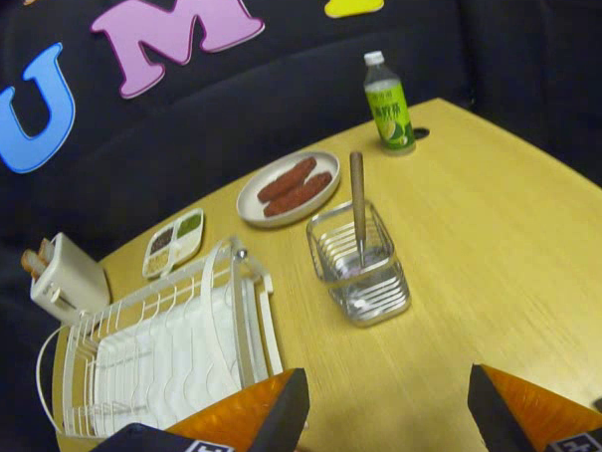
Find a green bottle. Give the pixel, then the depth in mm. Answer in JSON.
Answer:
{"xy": [388, 109], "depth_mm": 465}

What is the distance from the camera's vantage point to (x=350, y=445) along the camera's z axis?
0.724 feet

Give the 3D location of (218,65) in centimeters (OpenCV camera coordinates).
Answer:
(-20.9, -40.3, 63.1)

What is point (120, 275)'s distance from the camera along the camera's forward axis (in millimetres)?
666

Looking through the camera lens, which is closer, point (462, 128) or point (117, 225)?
point (462, 128)

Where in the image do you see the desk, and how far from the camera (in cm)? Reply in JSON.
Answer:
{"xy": [539, 272], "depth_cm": 25.7}

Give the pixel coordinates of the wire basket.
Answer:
(358, 277)

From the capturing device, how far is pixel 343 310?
0.308 metres

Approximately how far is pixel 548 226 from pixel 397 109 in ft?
0.998

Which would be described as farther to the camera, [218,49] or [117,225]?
[117,225]

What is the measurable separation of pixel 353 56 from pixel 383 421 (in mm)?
814

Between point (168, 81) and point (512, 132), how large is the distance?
0.939 metres

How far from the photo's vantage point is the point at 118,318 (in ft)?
1.782

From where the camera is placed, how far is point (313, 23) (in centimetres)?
62.2

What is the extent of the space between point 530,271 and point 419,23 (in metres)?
0.785

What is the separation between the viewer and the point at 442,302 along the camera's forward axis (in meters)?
0.290

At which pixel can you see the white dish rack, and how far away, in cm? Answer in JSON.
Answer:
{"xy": [162, 352], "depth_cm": 41.2}

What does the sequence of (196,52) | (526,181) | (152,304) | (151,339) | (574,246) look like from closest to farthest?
(574,246)
(526,181)
(151,339)
(152,304)
(196,52)

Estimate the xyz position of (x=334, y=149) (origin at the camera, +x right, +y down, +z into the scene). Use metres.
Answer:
(0.063, -0.178, 0.646)

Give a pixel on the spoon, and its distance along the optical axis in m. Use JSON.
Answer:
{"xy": [358, 202], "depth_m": 0.310}

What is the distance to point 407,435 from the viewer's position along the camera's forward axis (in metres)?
0.206

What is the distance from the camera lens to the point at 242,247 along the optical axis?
410 mm
